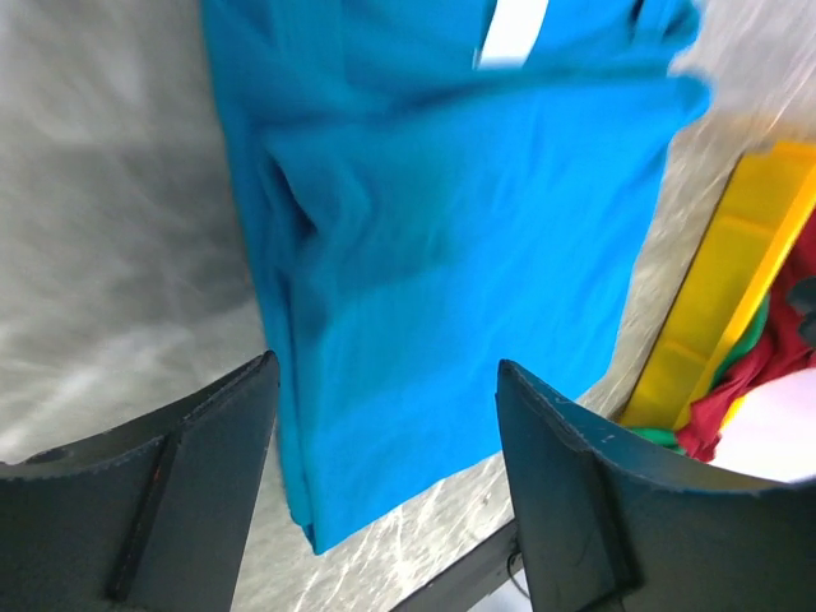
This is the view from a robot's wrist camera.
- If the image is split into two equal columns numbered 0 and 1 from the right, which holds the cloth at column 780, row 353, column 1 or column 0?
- Column 0
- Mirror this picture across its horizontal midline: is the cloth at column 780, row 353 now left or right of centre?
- Right
